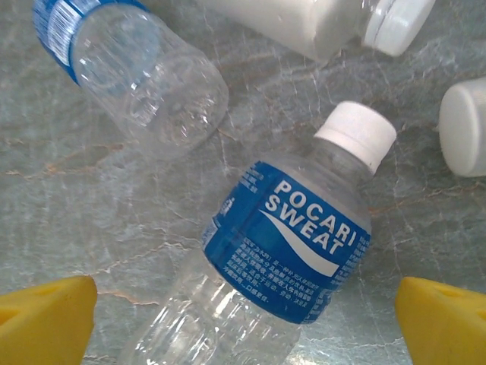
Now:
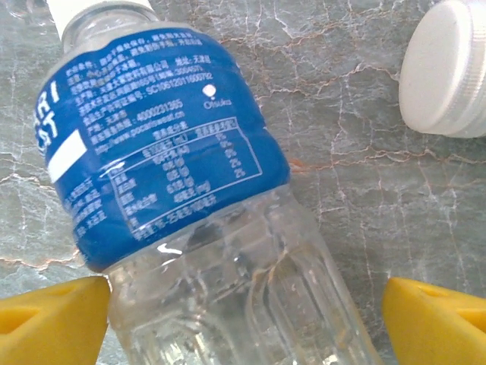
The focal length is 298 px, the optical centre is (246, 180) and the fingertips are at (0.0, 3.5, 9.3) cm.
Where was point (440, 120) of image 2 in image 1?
[473, 169]
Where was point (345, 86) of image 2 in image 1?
[395, 143]
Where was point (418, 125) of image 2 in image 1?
[459, 172]
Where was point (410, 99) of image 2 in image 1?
[449, 152]
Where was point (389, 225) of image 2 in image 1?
[457, 248]
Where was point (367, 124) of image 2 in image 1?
[420, 170]
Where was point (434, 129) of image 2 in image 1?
[471, 174]
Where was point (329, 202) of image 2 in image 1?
[401, 236]
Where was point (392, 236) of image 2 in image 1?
[461, 257]
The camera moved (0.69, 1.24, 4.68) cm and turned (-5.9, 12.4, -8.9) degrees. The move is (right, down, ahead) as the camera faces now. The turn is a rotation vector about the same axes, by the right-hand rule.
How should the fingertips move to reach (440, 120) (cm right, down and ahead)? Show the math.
Match in image 1: (473, 169)
Lens distortion: small
With the camera's turn undone = (473, 169) rotated by (5.9, -12.4, 8.9) degrees = (386, 168)
Parallax in x = 386 - 440 = -54 px
Pixels from centre = 386 - 246 = 140 px
Depth = (focal length * move right - pixels from centre * move ahead) / parallax = (298 * 0.69 - 140 * 4.68) / (-54) = (205.62 - 655.2) / (-54) = -449.58 / (-54) = 8.3 cm
Right of the camera = (x - centre x) * depth / focal length = (440 - 246) * 8.3 / 298 = 5.4 cm
Down from the camera = (y - centre y) * depth / focal length = (120 - 180) * 8.3 / 298 = -1.7 cm
Offset = (right, down, depth) - fingertips = (5.4, -1.7, 8.3) - (0.0, 3.5, 9.3) = (5.4, -5.2, -1.0) cm
Between the fingers? no
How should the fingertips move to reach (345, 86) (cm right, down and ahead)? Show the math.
Match in image 1: (395, 143)
Lens distortion: small
With the camera's turn undone = (395, 143) rotated by (5.9, -12.4, 8.9) degrees = (329, 133)
Parallax in y = 133 - 86 = 47 px
Pixels from centre = 133 - 180 = -47 px
Depth = (focal length * move down - pixels from centre * move ahead) / parallax = (298 * 1.24 - (-47) * 4.68) / 47 = (369.52 - (-219.96)) / 47 = 589.48 / 47 = 12.5 cm
Right of the camera = (x - centre x) * depth / focal length = (345 - 246) * 12.5 / 298 = 4.2 cm
Down from the camera = (y - centre y) * depth / focal length = (86 - 180) * 12.5 / 298 = -3.9 cm
Offset = (right, down, depth) - fingertips = (4.2, -3.9, 12.5) - (0.0, 3.5, 9.3) = (4.2, -7.4, 3.2) cm
Between the fingers? no
